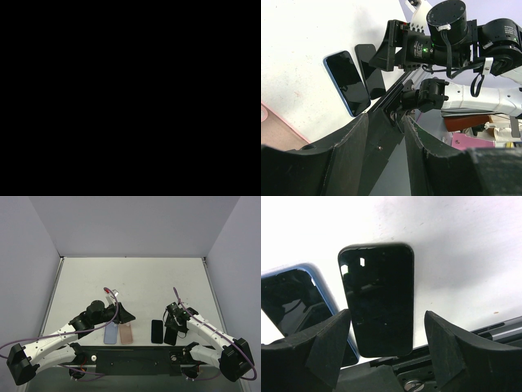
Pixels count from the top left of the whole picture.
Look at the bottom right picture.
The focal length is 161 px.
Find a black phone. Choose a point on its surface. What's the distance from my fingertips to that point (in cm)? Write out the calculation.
Where the fingertips would meet: pixel (387, 313), depth ≈ 14.9 cm
Black phone: pixel (379, 302), depth ≈ 17.3 cm
Forward = object depth - fingertip depth = 17.3 - 14.9 = 2.4 cm
Right of the fingertips ≈ -0.9 cm
Down from the fingertips ≈ -0.9 cm
Distance = sqrt(forward^2 + right^2 + down^2) = sqrt(2.4^2 + (-0.9)^2 + (-0.9)^2) = 2.7 cm
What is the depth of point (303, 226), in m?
0.140
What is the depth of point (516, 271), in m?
0.167
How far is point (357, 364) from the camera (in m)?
0.227
